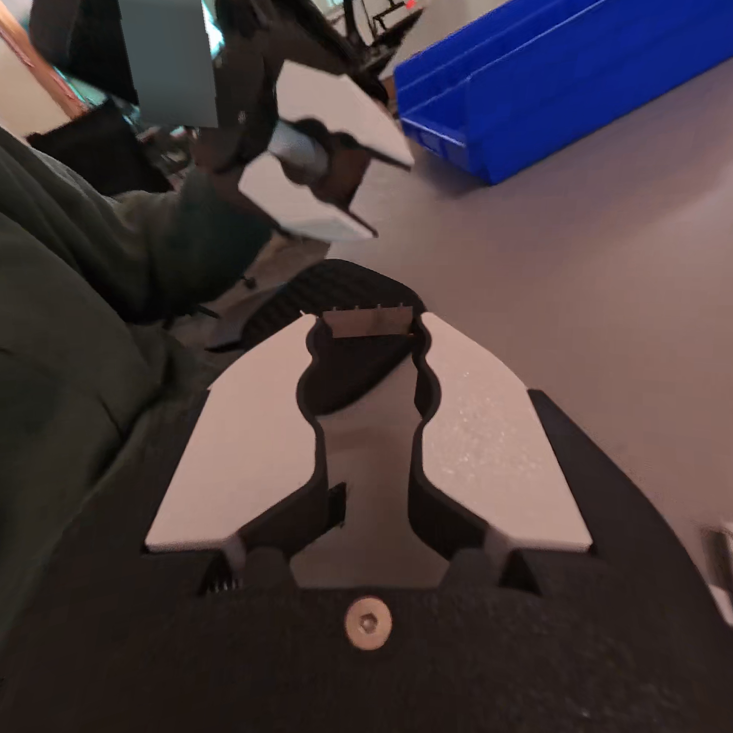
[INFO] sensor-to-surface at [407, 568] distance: 7.2 inches
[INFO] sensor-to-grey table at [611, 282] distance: 9.5 inches
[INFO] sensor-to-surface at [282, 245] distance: 81.1 inches
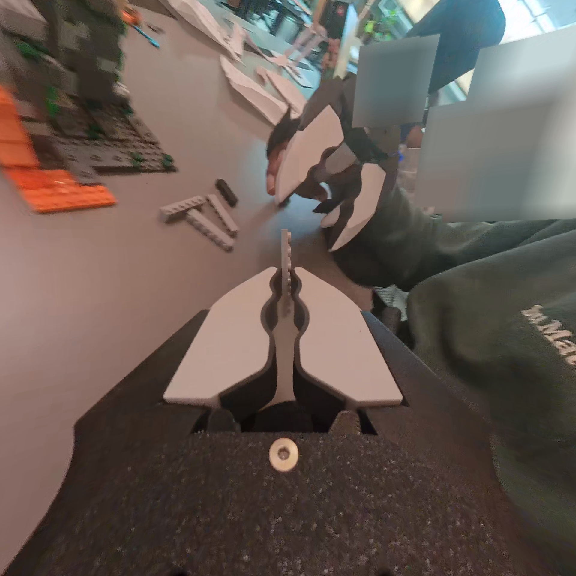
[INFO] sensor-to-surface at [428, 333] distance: 11.2 inches
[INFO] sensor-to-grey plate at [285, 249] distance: 5.0 inches
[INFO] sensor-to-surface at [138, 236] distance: 7.5 inches
